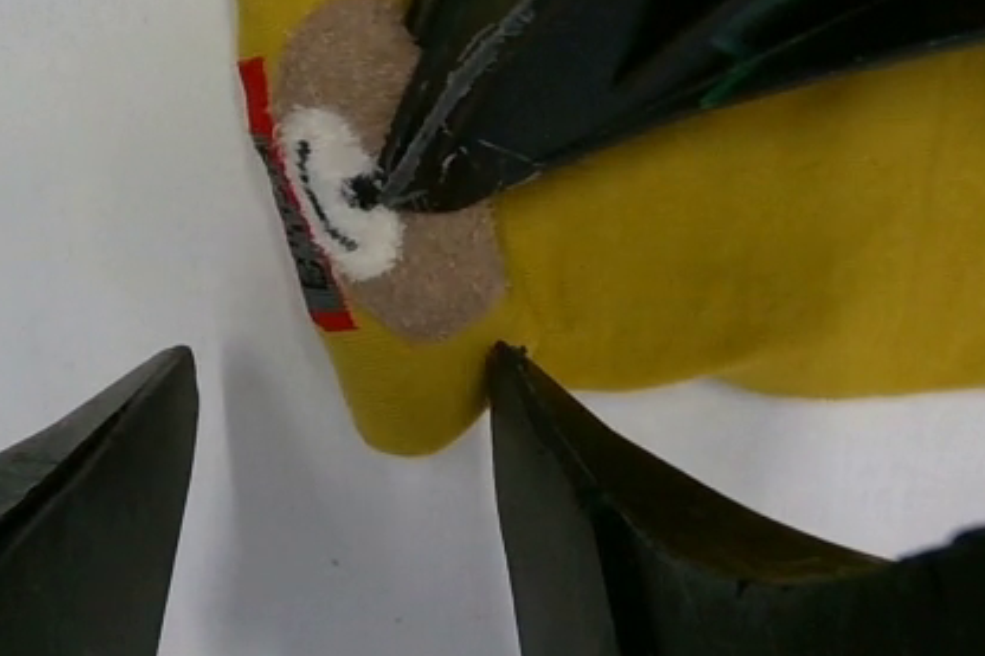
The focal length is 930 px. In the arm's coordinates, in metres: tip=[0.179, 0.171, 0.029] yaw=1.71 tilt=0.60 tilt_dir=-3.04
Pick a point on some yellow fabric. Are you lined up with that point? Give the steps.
Yellow fabric: pixel (891, 230)
Spot straight below the gripper: (338, 371)
Offset right in the picture ≈ 0.094 m
Offset up in the picture ≈ 0.019 m
Picture right, in the arm's axes = (cos(yaw), sin(yaw)) = (cos(1.71), sin(1.71)) = (-0.139, 0.990)
Picture up, in the arm's axes = (-sin(yaw), cos(yaw)) = (-0.990, -0.139)
Move = offset right × picture right + offset up × picture up = 0.094 × (-0.139, 0.990) + 0.019 × (-0.990, -0.139) = (-0.032, 0.090) m
Target = tip + move = (0.179, 0.171) + (-0.032, 0.090) = (0.147, 0.261) m
Distance to move = √((-0.032)² + 0.090²) = 0.096 m
Lined up (within 0.02 m)? 0.096 ≥ 0.02, so no
